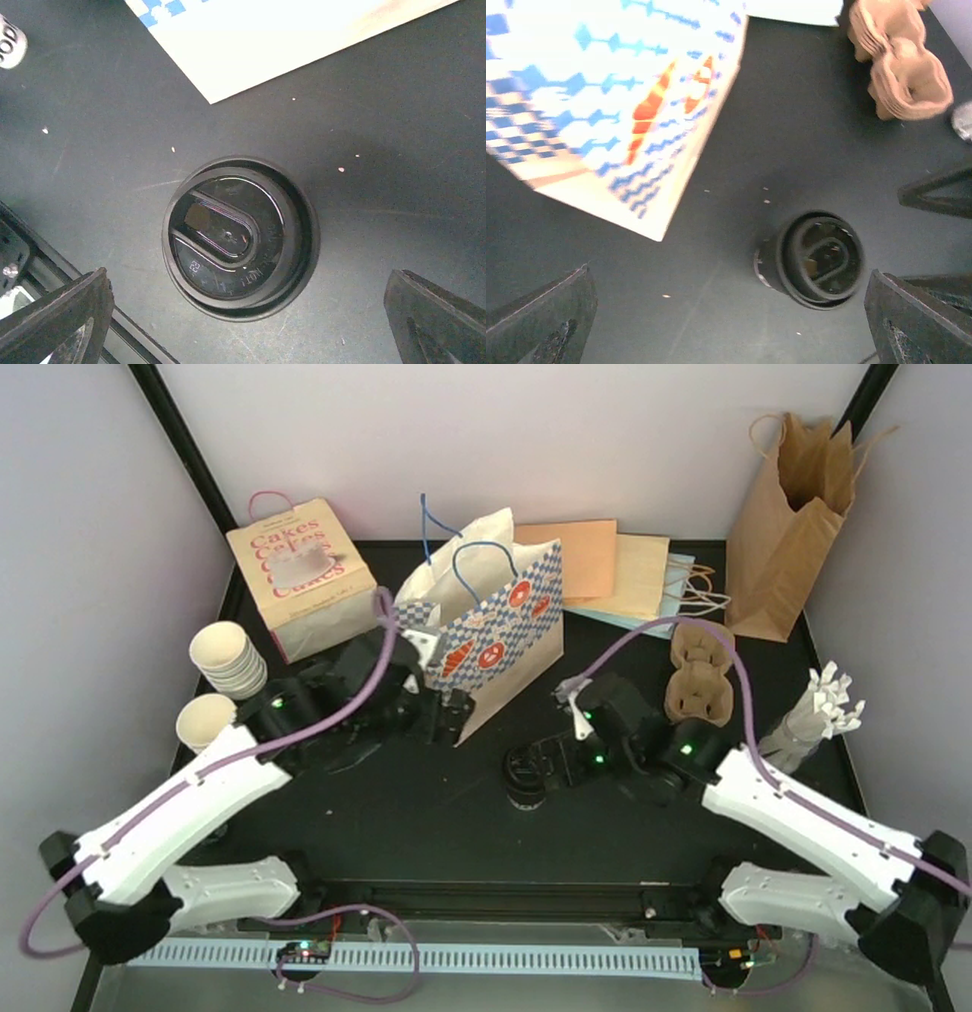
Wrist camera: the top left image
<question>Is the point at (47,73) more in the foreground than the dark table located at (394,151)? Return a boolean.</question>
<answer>false</answer>
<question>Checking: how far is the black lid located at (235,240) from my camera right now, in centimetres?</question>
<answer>approx. 14.9 centimetres</answer>
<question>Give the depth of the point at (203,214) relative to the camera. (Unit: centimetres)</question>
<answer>approx. 15.6 centimetres</answer>
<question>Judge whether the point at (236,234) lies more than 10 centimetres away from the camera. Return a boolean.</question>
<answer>true</answer>
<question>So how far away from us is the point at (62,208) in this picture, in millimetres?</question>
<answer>approx. 350 millimetres</answer>
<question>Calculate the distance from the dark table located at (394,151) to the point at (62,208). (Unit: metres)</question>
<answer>approx. 0.359 metres</answer>
